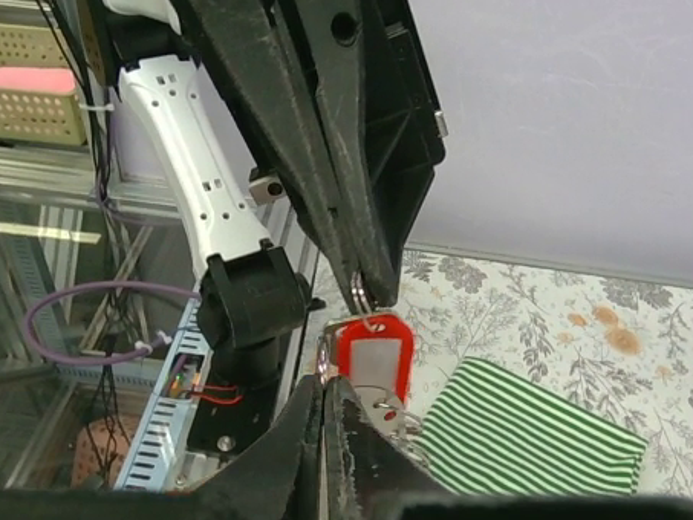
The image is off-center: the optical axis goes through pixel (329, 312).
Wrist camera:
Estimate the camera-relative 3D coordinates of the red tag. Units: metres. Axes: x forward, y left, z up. (0.164, -0.012, -0.008)
